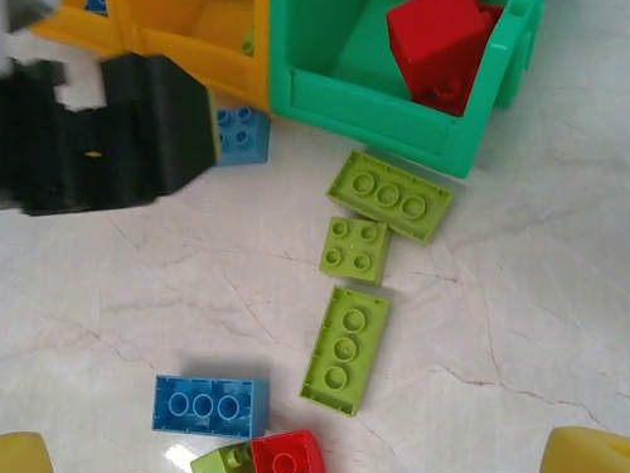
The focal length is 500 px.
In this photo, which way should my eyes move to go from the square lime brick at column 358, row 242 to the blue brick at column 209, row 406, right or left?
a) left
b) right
a) left
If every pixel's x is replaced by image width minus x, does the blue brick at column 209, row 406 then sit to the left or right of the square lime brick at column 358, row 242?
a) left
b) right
b) right
